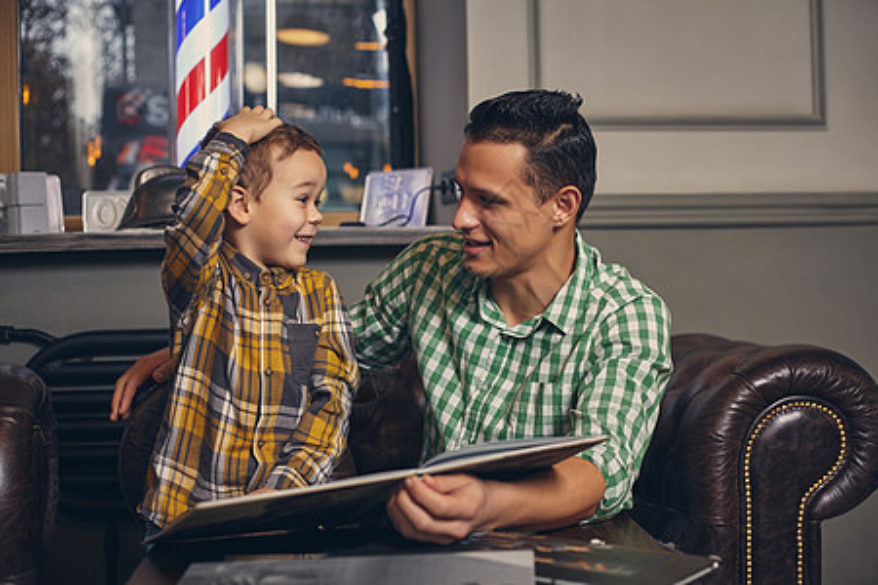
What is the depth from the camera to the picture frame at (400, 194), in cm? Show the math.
Edge pixels: (362, 197), (430, 197)
Real size across the view ≈ 17.9 cm
Size in pixels = 430 − 362 = 68 px
Focal length ≈ 960 px
Depth = focal length × real size ÷ size in pixels = 960 × 17.9 ÷ 68 = 252.7 cm
